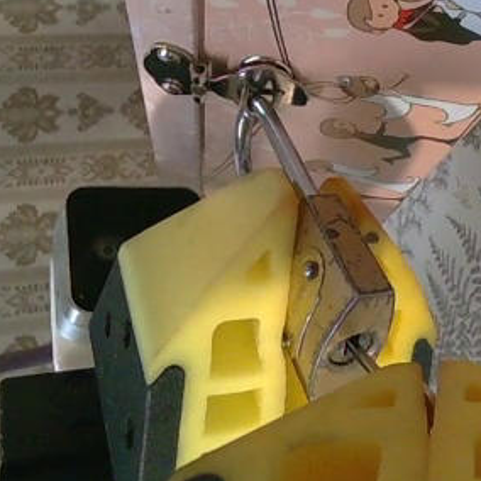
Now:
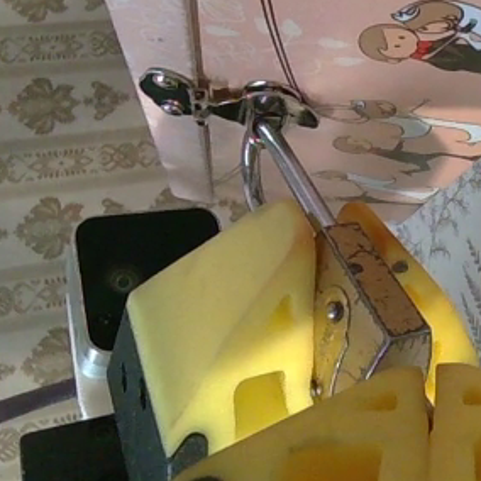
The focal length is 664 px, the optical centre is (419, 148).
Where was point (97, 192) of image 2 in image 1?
hidden
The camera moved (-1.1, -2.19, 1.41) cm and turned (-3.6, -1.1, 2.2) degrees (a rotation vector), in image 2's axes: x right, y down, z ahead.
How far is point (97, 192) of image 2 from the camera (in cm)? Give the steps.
In image 1: hidden, so can't triangulate
Depth by eye ≈ 73.7 cm
